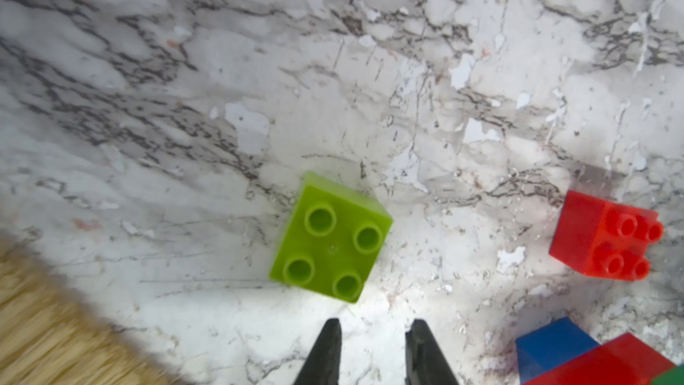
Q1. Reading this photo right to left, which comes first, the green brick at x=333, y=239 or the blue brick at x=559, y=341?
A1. the blue brick

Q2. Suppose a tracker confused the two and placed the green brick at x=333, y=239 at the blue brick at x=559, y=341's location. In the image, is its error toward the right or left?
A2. right

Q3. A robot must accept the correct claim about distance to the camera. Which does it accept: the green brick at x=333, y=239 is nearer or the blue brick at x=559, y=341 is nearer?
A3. the green brick is nearer

